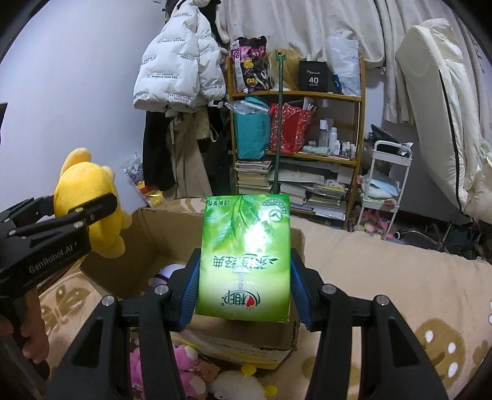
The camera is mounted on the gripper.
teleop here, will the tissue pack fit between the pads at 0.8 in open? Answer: no
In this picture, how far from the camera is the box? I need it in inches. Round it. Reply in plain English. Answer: Somewhere near 11 in.
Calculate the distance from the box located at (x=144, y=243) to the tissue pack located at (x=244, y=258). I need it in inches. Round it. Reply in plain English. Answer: Around 10 in, point to point.
